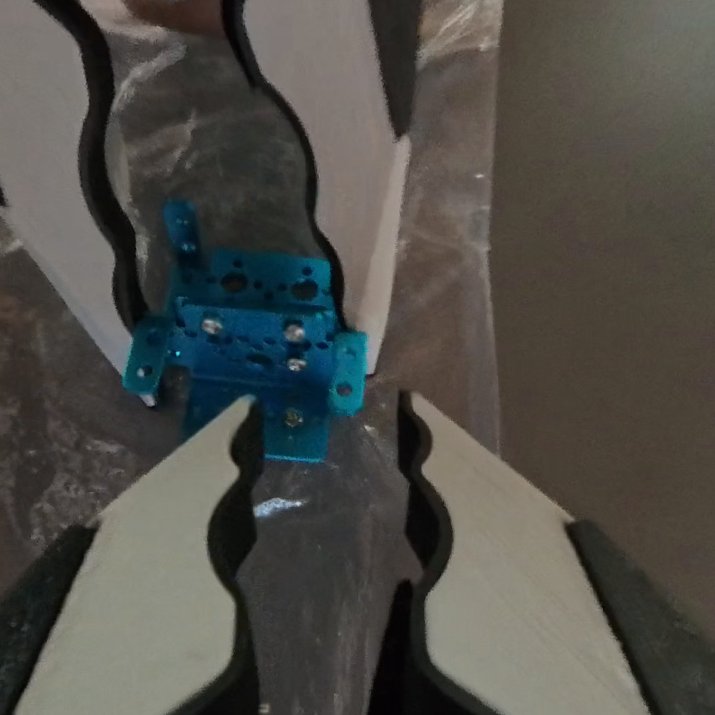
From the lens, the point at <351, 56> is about 13.3 centimetres away.
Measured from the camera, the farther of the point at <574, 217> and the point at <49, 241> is the point at <574, 217>.
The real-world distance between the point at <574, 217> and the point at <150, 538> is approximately 17.0 centimetres.
